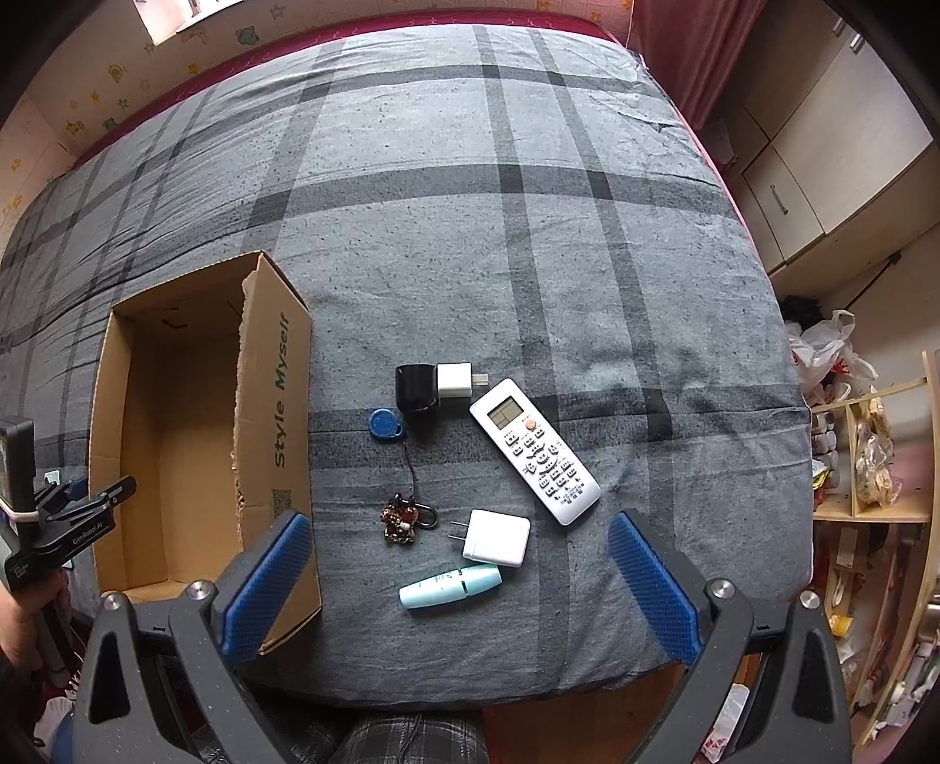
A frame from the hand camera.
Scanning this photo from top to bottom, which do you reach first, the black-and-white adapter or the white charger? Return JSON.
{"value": "the black-and-white adapter"}
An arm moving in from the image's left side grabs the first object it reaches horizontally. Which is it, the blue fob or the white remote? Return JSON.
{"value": "the blue fob"}
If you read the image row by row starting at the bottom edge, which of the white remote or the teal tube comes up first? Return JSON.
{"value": "the teal tube"}
